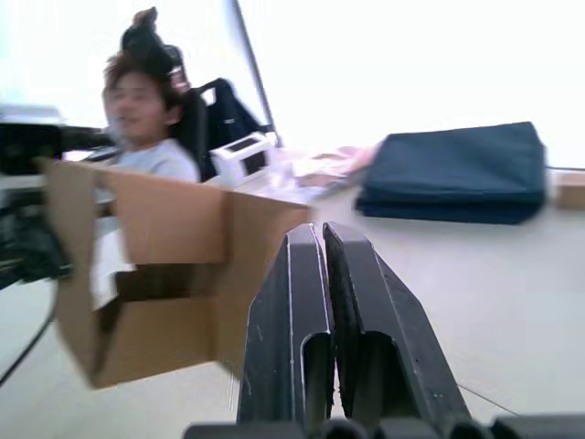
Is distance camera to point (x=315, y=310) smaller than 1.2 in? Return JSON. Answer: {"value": false}
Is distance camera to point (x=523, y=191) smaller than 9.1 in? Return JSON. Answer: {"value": false}
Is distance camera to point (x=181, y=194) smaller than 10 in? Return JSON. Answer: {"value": true}
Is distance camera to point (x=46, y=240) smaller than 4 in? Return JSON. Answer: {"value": false}
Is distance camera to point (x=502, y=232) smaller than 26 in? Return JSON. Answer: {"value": true}
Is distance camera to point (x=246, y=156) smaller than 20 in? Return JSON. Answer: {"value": false}
